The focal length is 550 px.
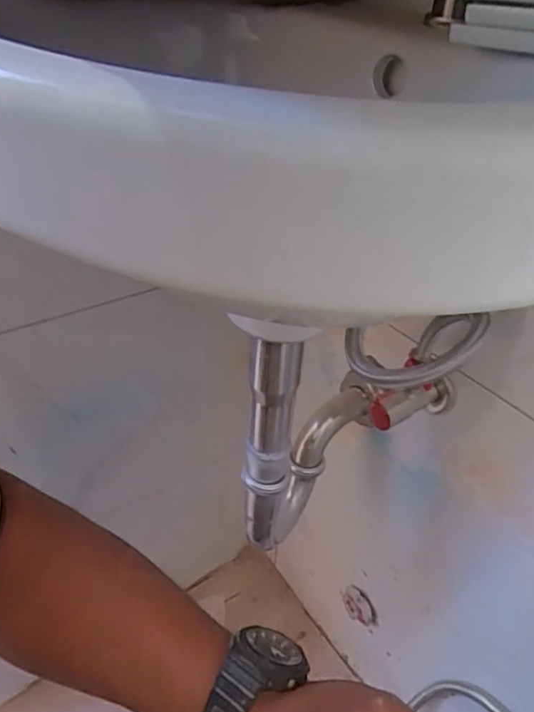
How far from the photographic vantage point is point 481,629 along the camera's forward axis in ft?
1.92

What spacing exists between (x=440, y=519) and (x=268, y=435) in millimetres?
259

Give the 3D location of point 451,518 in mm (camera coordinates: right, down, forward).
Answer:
(190, 167, 569)

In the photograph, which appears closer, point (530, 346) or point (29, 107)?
point (29, 107)

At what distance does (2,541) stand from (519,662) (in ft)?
1.65

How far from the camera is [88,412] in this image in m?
0.59

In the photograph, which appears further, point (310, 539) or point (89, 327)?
point (310, 539)

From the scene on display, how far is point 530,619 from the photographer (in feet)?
1.72

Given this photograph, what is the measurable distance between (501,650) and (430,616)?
0.09 metres

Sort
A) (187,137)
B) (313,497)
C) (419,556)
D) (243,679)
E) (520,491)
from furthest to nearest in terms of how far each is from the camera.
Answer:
(313,497), (419,556), (520,491), (243,679), (187,137)

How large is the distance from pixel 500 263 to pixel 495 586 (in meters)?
0.50

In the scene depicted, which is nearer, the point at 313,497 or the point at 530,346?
the point at 530,346

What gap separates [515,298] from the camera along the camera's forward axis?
15.8 centimetres

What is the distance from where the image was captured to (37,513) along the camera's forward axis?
358mm

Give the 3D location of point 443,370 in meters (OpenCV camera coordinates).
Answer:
(0.105, 0.009, 0.332)

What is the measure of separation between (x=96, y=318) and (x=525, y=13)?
0.43 metres

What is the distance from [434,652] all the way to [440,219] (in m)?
0.66

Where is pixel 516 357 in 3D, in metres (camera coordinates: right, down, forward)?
(0.196, 0.001, 0.437)

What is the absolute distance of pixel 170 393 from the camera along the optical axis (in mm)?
659

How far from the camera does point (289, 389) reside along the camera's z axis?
414 mm

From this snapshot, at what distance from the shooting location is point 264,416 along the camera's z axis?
430 mm

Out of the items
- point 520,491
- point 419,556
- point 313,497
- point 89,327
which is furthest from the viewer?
point 313,497

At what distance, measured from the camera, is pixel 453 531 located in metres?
0.57
